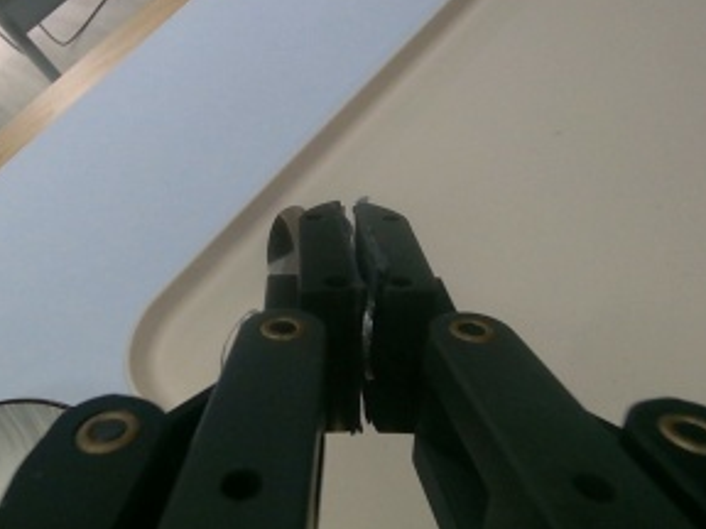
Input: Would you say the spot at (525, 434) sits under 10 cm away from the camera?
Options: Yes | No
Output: Yes
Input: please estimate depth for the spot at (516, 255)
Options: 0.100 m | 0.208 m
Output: 0.208 m
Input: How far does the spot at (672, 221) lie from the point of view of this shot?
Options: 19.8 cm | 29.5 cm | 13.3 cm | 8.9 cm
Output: 19.8 cm
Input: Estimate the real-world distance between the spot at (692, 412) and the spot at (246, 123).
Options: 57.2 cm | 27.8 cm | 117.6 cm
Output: 27.8 cm
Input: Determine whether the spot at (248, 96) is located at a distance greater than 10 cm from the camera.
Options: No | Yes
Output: Yes
